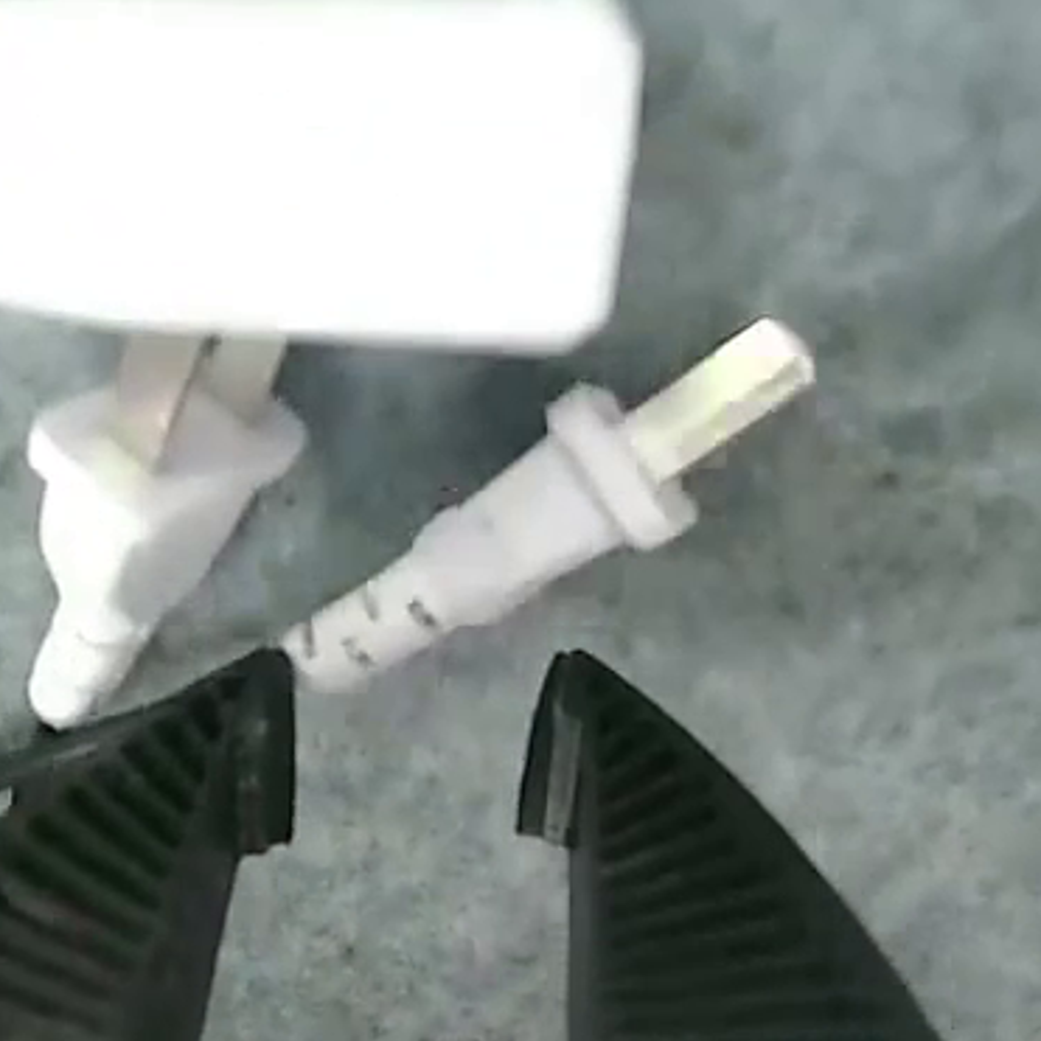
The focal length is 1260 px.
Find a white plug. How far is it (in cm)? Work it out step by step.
Location: (596, 489)
Endpoints: (364, 584), (812, 377)
Size in pixels = sqrt((812 - 364)^2 + (584 - 377)^2) = 494 px
Real size: about 4.8 cm
Distance from the camera = focal length * real size / size in pixels = 1260 * 4.8 / 494 = 12.2 cm
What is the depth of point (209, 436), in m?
0.11
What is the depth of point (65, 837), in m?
0.10
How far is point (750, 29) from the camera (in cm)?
10.2
